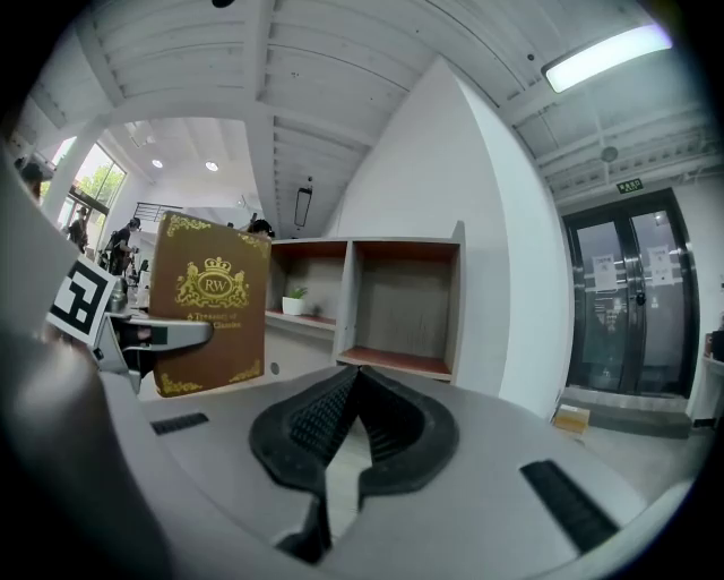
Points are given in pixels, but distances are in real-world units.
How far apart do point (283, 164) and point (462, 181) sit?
244.9cm

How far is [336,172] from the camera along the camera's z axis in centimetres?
212.0

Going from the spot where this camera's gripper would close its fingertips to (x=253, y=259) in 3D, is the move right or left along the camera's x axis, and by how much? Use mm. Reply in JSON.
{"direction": "left", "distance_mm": 153}

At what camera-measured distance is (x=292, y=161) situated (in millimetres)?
1913

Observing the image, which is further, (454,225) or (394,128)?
(394,128)

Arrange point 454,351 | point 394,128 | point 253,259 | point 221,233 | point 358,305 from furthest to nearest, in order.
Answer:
point 394,128, point 358,305, point 454,351, point 253,259, point 221,233

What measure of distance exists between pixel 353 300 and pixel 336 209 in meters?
2.757

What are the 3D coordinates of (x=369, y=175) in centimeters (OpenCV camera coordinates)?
(6.9, -101.7, 144.4)

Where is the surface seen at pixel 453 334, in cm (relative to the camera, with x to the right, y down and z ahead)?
(19.1, 10.8, 32.5)

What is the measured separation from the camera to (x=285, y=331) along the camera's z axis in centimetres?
56.4

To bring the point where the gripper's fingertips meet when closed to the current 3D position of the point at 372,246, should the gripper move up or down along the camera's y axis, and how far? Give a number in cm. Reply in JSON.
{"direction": "up", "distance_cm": 14.4}

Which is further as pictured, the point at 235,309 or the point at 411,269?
the point at 411,269

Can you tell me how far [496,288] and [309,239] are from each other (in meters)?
0.495

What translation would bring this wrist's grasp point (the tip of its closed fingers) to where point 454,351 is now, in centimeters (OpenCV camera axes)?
(18.8, 8.1, 19.1)

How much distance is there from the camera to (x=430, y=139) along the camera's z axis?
66.1 centimetres

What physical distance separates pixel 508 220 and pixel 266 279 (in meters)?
0.562

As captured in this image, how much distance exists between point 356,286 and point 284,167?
2.522 meters

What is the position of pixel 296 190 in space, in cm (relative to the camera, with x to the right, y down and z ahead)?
(-109.5, -155.6, 256.6)

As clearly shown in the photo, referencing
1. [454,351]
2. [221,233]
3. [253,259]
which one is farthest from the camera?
[454,351]

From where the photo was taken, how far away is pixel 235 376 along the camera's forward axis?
0.191m

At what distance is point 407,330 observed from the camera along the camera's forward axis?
447 millimetres

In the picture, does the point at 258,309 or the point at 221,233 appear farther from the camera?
the point at 258,309

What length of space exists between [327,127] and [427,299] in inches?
68.56

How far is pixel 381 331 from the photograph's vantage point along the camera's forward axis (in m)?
0.468

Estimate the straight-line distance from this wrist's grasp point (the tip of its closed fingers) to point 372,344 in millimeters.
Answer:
386

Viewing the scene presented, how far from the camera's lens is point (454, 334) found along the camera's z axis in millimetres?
315

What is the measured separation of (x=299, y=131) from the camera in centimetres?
146.4
